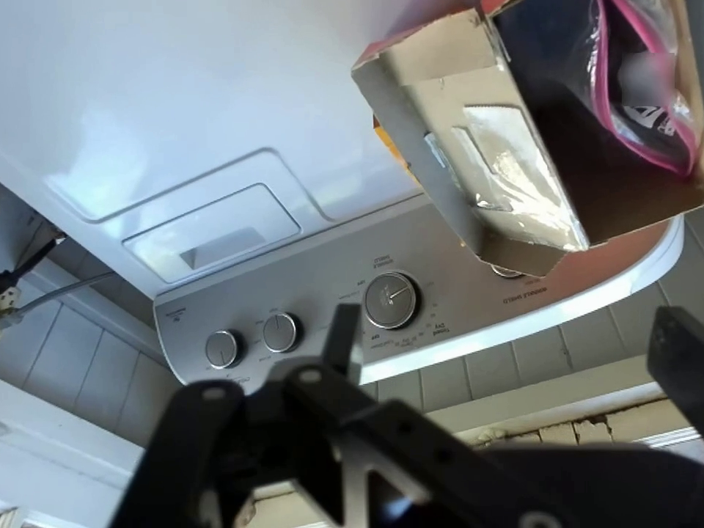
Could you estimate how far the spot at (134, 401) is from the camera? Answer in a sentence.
The estimated depth of the spot at (134, 401) from the camera is 0.965 m.
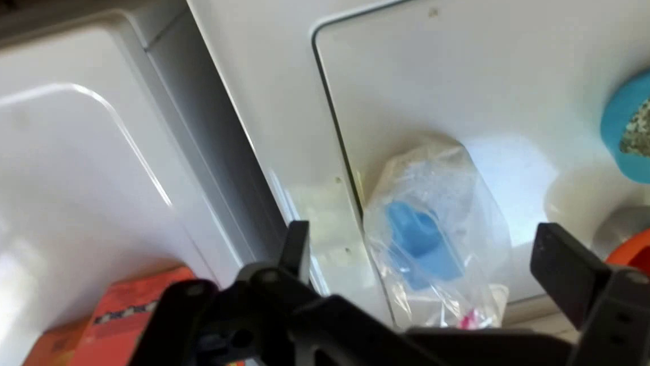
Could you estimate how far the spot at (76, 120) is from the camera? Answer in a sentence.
The estimated depth of the spot at (76, 120) from the camera is 0.384 m.
